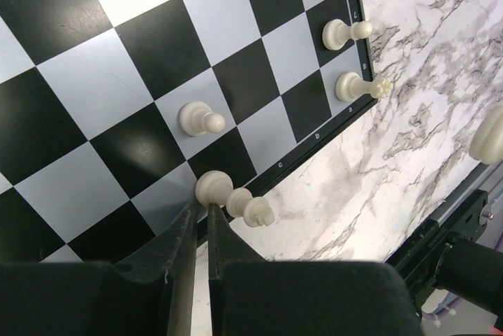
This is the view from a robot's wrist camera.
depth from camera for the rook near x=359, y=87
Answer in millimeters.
The camera is 175 mm from the rook near x=359, y=87.

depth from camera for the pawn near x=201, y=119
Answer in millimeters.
The camera is 129 mm from the pawn near x=201, y=119.

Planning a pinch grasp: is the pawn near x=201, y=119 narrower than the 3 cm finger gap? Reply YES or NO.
YES

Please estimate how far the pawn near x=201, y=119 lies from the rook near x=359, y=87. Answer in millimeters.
I get 104 mm.

